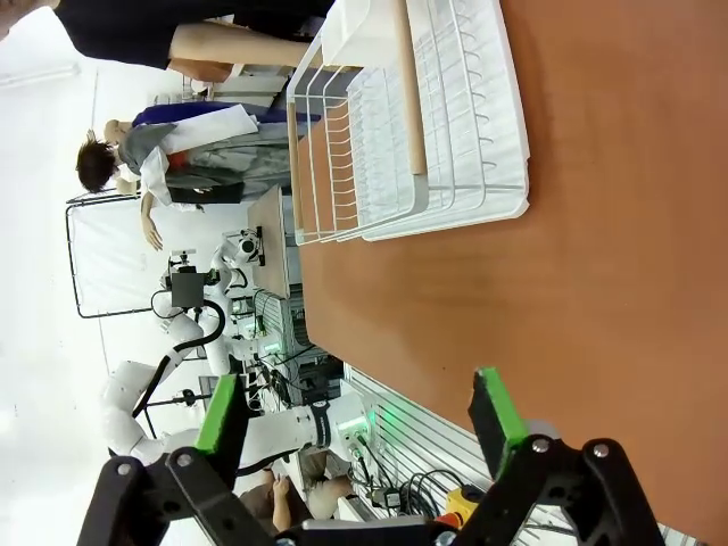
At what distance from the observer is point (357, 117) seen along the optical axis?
76.2cm

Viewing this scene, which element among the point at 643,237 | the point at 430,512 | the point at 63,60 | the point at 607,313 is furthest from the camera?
the point at 63,60

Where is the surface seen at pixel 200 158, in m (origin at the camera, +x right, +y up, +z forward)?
(-0.714, 0.533, 1.644)

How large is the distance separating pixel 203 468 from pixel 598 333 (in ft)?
1.203

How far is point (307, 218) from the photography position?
1.163 metres

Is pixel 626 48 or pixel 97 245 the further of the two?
pixel 97 245

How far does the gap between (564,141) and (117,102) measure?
383.0cm

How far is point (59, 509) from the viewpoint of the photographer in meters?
2.709

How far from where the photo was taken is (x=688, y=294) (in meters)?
0.255

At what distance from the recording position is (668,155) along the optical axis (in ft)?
0.842

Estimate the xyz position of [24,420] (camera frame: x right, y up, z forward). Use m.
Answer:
(-3.089, -1.264, 2.654)

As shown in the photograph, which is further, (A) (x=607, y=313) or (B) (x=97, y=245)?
(B) (x=97, y=245)

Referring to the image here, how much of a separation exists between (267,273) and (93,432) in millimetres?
2363

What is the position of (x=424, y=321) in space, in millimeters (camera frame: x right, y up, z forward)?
(93, -63, 634)

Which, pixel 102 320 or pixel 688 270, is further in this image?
pixel 102 320

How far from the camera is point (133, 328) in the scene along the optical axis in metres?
3.119

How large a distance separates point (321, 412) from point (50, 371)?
316.6 cm

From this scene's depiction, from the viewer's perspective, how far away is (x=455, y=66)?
1.591 feet

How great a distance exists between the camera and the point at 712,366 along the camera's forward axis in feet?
0.768

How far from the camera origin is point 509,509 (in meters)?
0.075

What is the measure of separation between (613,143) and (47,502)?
181.21 inches

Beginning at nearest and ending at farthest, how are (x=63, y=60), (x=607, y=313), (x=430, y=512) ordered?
1. (x=607, y=313)
2. (x=430, y=512)
3. (x=63, y=60)

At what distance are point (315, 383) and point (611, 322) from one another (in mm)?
2243
